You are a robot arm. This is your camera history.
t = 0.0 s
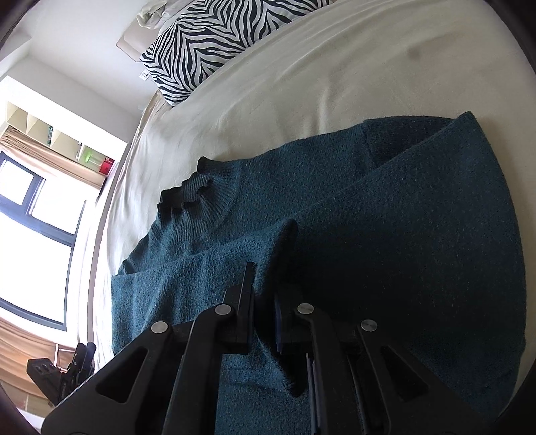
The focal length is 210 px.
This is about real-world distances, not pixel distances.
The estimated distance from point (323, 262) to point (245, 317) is 57 millimetres.
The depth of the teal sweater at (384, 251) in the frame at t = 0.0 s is 92 millimetres.
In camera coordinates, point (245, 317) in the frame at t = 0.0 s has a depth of 74 millimetres.
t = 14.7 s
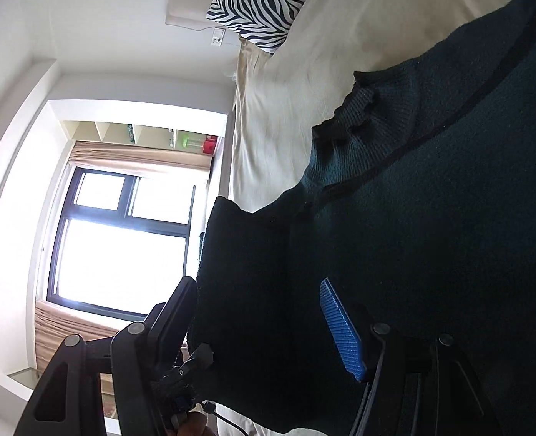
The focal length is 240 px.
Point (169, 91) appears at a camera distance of 1745 millimetres.
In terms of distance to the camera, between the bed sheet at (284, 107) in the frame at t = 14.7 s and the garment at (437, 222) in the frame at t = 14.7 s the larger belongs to the bed sheet.
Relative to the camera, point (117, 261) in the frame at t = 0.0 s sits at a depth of 372 millimetres.
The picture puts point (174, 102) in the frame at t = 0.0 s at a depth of 566 millimetres.
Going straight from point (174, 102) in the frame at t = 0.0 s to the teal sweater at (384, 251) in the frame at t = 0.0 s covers 706 millimetres.
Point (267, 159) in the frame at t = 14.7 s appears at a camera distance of 467 millimetres.
